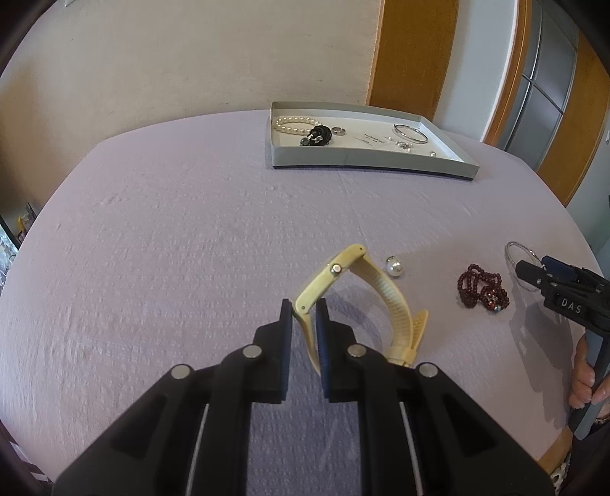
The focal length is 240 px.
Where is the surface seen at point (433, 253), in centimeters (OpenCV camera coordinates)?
(11.3, 0.3, 18.1)

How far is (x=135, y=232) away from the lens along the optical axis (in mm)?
176

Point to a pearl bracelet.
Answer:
(295, 124)

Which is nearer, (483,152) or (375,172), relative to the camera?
(375,172)

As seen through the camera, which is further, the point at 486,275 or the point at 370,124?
the point at 370,124

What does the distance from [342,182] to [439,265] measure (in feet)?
0.41

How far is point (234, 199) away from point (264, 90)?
304mm

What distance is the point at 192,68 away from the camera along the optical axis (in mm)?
304

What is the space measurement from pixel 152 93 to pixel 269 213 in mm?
418

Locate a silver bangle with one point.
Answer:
(411, 132)

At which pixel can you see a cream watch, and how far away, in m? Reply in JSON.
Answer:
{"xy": [336, 269], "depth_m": 0.104}

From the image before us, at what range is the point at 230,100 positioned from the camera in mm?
374

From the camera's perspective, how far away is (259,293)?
0.492 feet

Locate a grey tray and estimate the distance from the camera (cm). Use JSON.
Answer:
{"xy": [365, 159], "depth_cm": 24.3}

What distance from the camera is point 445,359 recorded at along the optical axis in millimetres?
123

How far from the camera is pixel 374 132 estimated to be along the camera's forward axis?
33.5 centimetres

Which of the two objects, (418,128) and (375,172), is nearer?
(375,172)

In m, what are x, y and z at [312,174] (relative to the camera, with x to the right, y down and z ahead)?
(0.010, -0.079, 0.239)

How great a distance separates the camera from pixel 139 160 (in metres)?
0.26

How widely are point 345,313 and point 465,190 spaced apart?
9.99 inches

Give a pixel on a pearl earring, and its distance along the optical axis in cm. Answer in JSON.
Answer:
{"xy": [393, 267], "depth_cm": 16.0}

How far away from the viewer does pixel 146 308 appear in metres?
0.13

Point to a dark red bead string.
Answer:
[482,286]
